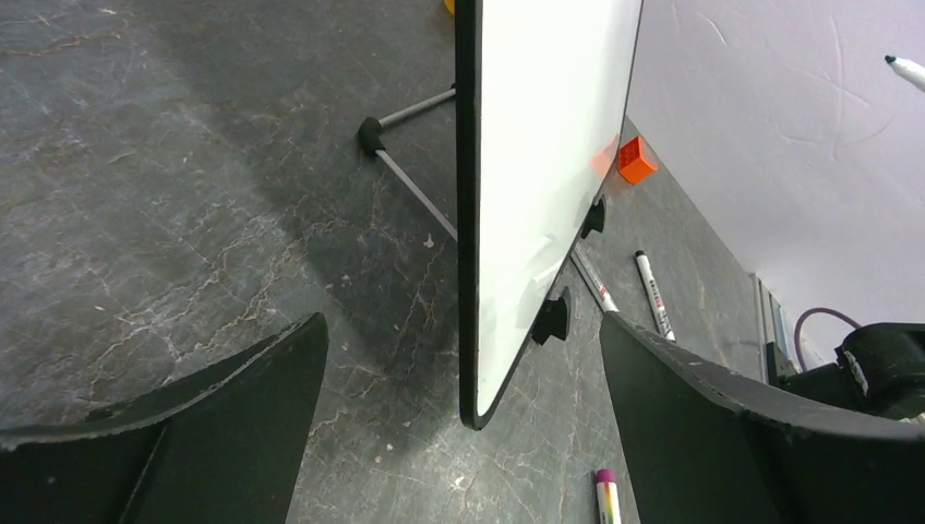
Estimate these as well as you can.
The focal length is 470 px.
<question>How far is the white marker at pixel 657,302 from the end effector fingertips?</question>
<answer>From the fingertips, the distance to the white marker at pixel 657,302 comes to 33.1 centimetres.</answer>
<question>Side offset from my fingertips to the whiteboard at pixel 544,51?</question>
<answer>The left-right offset of the whiteboard at pixel 544,51 with respect to the end effector is 3.0 centimetres right.</answer>
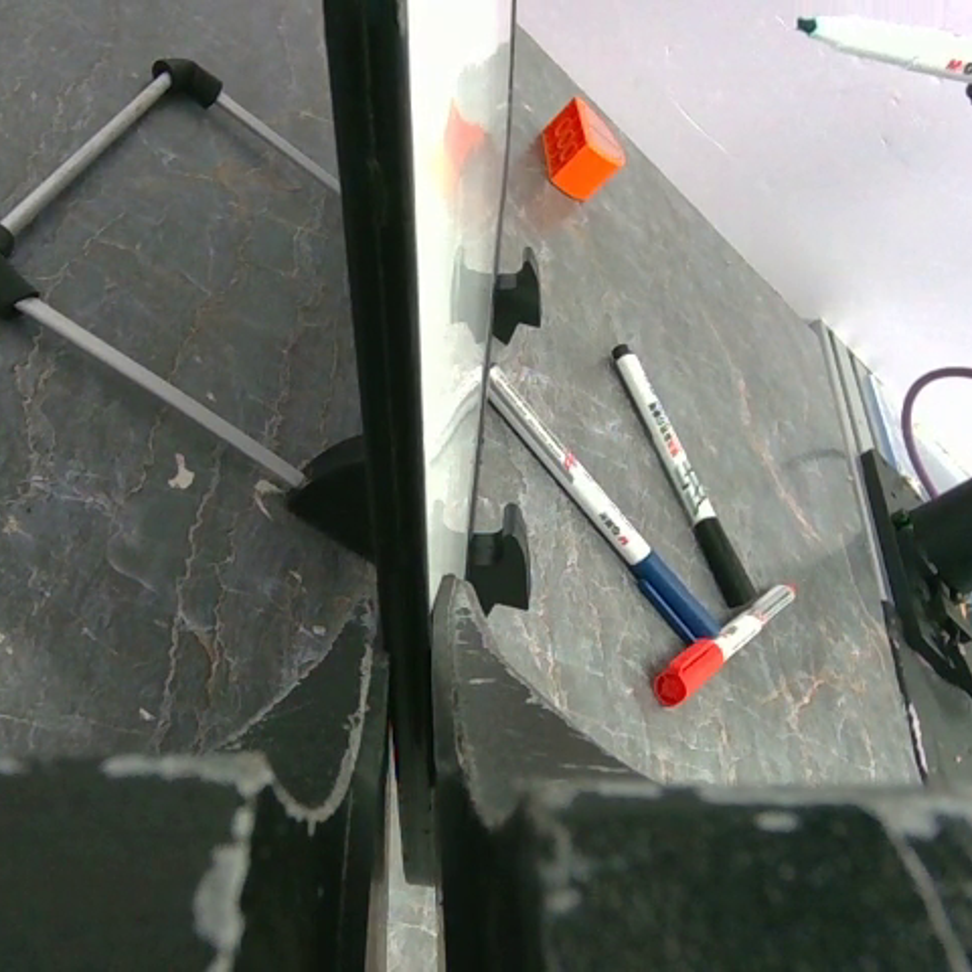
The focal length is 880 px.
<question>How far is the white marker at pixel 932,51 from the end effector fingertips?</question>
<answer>From the fingertips, the distance to the white marker at pixel 932,51 comes to 19.9 centimetres.</answer>
